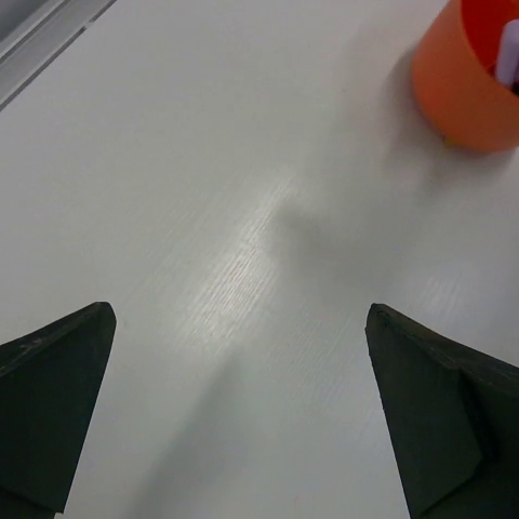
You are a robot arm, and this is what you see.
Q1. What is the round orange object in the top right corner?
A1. It is an orange cup-like container with something pale inside it.

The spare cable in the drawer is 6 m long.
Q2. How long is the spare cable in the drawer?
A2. 6 m

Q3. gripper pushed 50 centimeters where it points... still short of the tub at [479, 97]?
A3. no

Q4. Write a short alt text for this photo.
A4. A robot gripper's view of a mostly bare pale tabletop with a container near one corner.

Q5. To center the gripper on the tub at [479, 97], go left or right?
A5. right

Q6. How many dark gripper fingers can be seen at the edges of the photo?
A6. Two dark gripper fingers can be seen.

